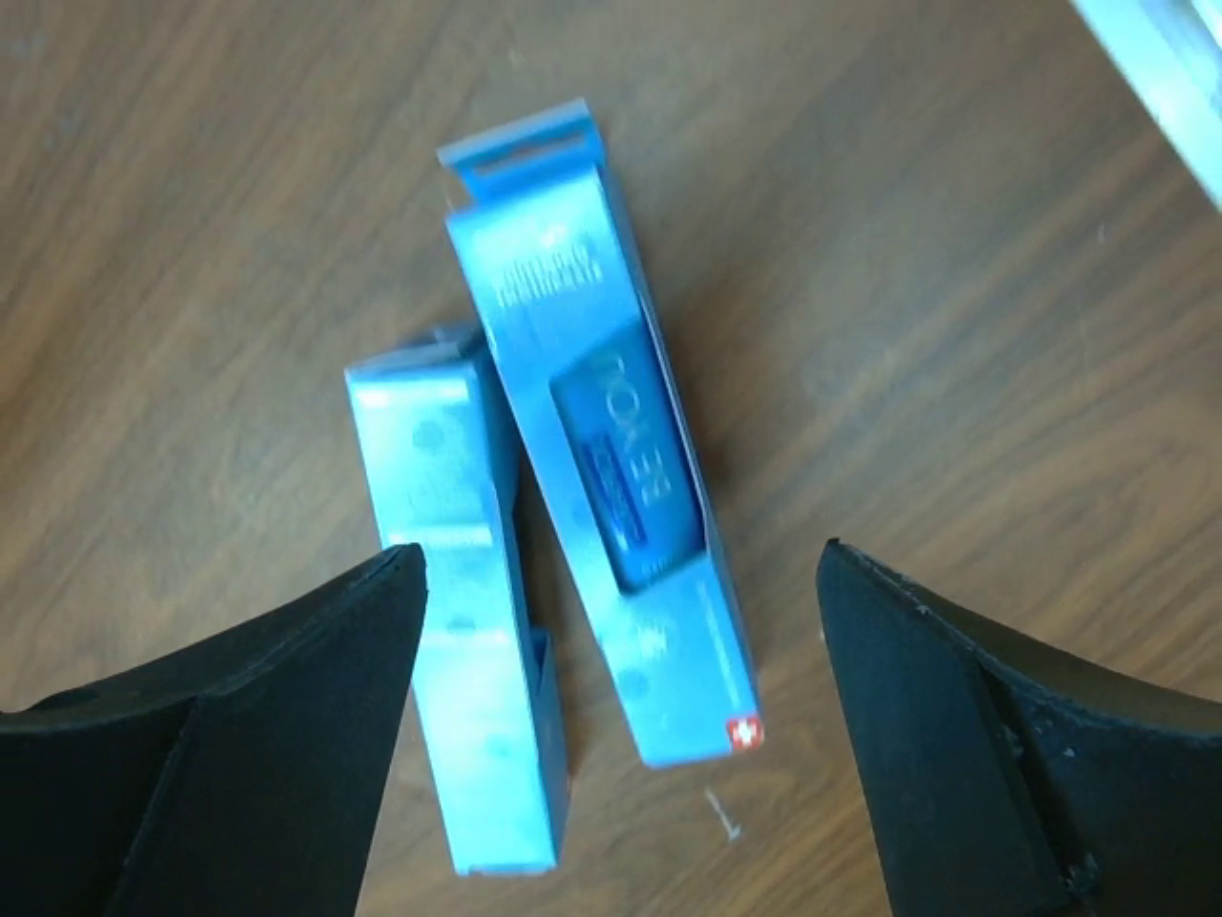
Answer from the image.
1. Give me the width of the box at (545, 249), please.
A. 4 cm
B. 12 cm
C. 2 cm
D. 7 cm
A
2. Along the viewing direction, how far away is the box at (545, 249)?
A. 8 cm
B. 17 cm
B
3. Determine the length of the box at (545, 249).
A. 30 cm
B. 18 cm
B
